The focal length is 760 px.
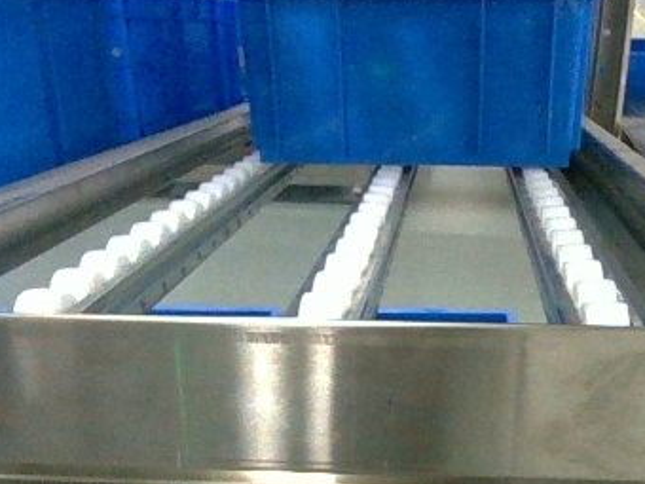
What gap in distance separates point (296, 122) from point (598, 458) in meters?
0.548

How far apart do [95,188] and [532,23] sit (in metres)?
0.403

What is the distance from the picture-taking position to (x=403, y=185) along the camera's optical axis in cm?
72.7

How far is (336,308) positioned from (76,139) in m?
0.430

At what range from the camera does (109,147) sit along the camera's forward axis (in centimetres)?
79.4

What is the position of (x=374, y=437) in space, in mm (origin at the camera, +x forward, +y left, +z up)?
(299, -20, -78)

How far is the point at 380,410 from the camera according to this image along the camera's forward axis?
29.5 cm

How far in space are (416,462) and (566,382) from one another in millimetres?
69

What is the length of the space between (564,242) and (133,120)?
502mm

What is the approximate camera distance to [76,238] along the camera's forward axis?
60.1 centimetres

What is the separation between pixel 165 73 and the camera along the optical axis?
0.915m

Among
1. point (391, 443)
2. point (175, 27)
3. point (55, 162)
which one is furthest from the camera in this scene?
point (175, 27)

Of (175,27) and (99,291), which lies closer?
(99,291)

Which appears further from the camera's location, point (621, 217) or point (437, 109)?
point (437, 109)

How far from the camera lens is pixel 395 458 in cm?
30.0

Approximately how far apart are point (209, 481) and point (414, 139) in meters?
0.494

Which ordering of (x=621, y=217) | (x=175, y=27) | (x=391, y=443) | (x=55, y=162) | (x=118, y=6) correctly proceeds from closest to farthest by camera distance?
(x=391, y=443) → (x=621, y=217) → (x=55, y=162) → (x=118, y=6) → (x=175, y=27)

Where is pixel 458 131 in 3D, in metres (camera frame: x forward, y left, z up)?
(0.745, -0.131, 0.106)

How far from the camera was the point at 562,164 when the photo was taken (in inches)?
28.95

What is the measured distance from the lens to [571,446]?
284 millimetres

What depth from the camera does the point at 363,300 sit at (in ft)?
1.377

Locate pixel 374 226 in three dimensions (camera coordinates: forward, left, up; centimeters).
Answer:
(55.1, -3.8, 1.0)
